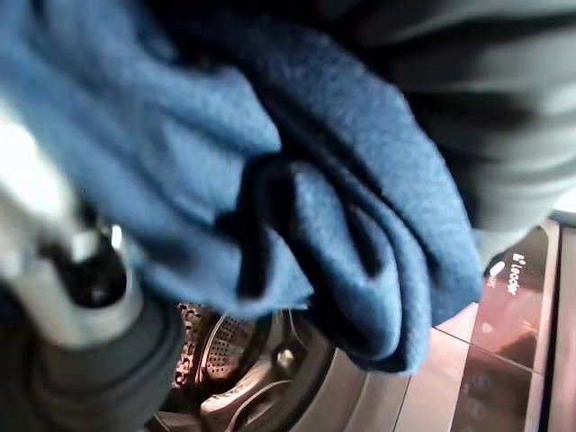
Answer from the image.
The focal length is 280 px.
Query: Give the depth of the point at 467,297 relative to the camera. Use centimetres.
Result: About 7.9 cm
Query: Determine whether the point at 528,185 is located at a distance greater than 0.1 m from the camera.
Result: No
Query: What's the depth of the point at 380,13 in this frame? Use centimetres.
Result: About 7.1 cm
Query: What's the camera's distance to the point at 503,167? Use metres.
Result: About 0.071 m
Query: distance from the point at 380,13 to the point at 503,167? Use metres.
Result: About 0.050 m
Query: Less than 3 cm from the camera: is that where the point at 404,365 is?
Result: No
